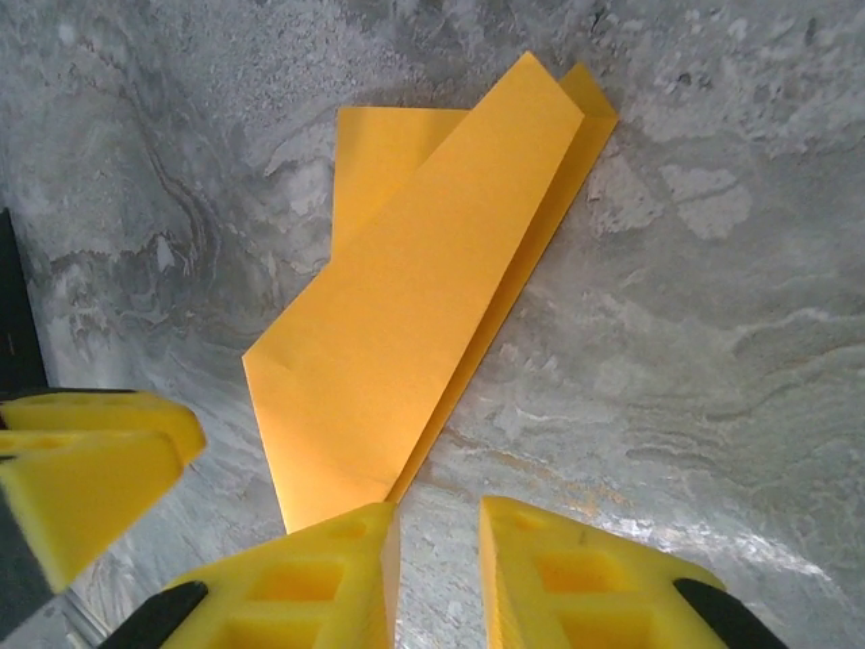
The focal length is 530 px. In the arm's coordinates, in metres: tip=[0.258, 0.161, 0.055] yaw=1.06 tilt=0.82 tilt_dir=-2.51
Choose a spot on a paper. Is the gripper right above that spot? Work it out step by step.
Paper: at (452, 199)
Where the gripper would land: (564, 457)
Offset right in the image ≈ -0.022 m
Offset up in the image ≈ 0.060 m
Image right, in the arm's axes = (cos(yaw), sin(yaw)) = (cos(1.06), sin(1.06)) = (0.489, 0.872)
Image up, in the arm's axes = (-sin(yaw), cos(yaw)) = (-0.872, 0.489)
Move = offset right × image right + offset up × image up = -0.022 × (0.489, 0.872) + 0.060 × (-0.872, 0.489) = (-0.063, 0.010) m
Goal = tip + move = (0.258, 0.161) + (-0.063, 0.010) = (0.195, 0.171) m
Length of the move = √((-0.063)² + 0.010²) = 0.064 m
Lined up (within 0.02 m)? 0.064 ≥ 0.02, so no
